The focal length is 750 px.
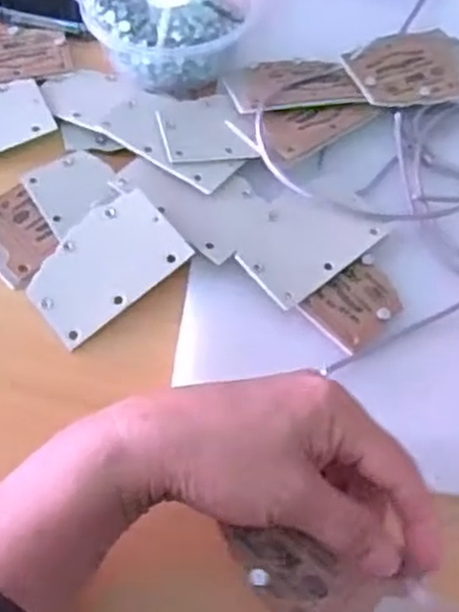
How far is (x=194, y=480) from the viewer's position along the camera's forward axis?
0.925 ft

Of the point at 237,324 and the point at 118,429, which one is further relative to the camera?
the point at 237,324

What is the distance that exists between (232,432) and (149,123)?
232 millimetres

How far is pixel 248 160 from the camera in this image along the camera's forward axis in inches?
17.42

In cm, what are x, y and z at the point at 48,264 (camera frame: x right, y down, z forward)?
(-9.9, -2.3, 40.4)

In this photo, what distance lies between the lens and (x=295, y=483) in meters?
0.29

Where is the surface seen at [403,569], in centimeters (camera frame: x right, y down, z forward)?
(6.9, 10.5, 30.9)

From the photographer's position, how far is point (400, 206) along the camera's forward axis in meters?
0.44

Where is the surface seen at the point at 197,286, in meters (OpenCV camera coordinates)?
(-0.017, -0.011, 0.404)

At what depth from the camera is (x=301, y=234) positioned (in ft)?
1.38

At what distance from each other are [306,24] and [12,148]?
0.709 ft

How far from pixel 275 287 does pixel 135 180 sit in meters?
0.10

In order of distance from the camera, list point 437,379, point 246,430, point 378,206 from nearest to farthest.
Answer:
point 246,430 < point 437,379 < point 378,206

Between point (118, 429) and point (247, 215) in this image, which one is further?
point (247, 215)

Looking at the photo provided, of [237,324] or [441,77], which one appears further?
[441,77]

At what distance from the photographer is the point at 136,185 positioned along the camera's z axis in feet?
1.39

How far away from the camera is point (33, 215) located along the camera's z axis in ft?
1.40

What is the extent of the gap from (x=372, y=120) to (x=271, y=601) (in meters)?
0.29

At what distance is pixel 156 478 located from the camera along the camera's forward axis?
0.28 metres

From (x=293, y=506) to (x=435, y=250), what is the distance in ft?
0.65

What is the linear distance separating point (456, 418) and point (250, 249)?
5.35 inches

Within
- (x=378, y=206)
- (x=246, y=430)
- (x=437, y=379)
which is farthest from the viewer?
(x=378, y=206)

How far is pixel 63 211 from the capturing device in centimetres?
42.3
